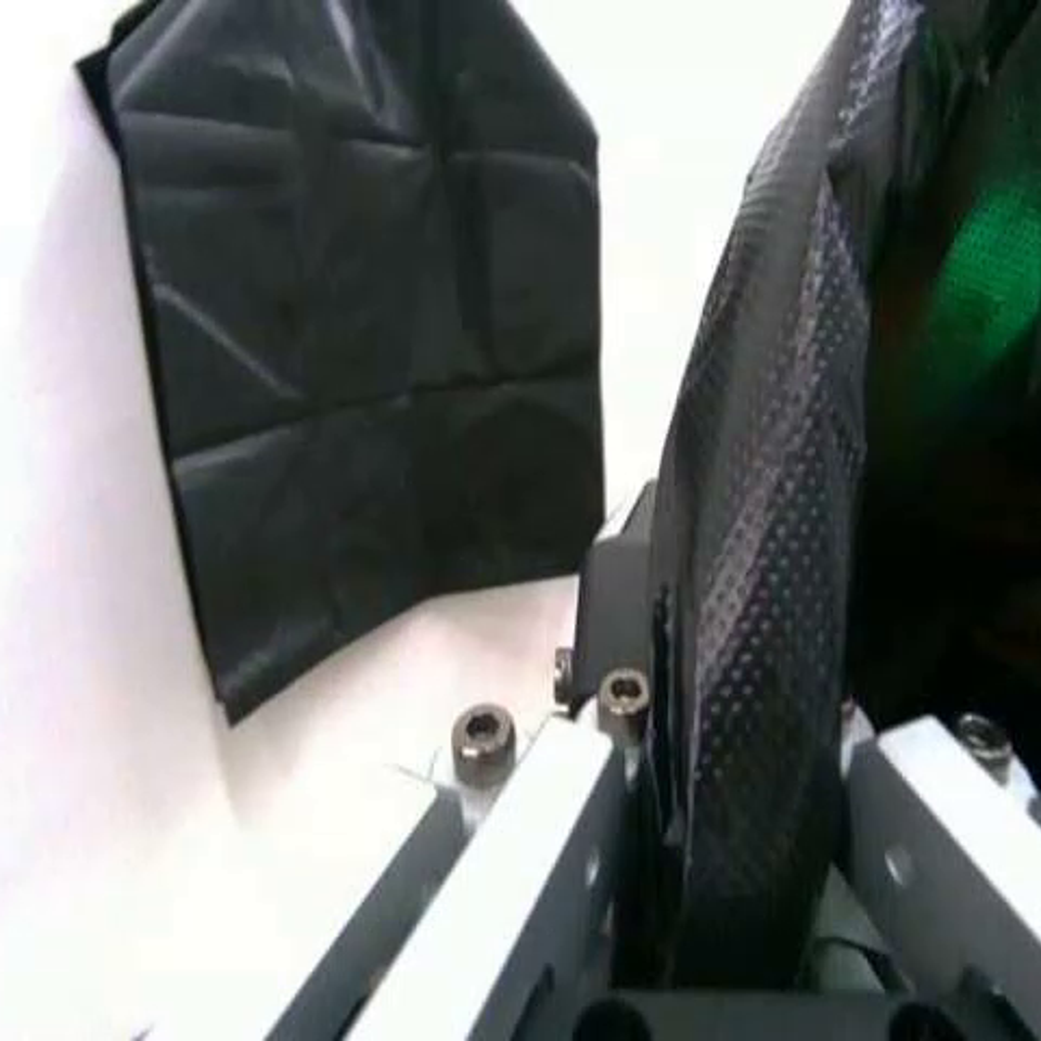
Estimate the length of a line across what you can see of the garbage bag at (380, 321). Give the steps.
Actual size ≈ 28.6 cm
Opposite edges: (153, 369), (597, 276)
Size in the image = √((597 - 153)² + (369 - 276)²) = 454 px
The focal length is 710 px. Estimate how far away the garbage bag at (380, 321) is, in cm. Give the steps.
Depth = focal length · actual size / size in the image = 710 · 28.6 / 454 = 44.7 cm
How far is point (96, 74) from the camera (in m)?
0.339
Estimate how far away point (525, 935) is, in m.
0.066
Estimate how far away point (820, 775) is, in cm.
8.3
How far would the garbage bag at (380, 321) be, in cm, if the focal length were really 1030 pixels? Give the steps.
Depth = focal length · actual size / size in the image = 1030 · 28.6 / 454 = 64.9 cm
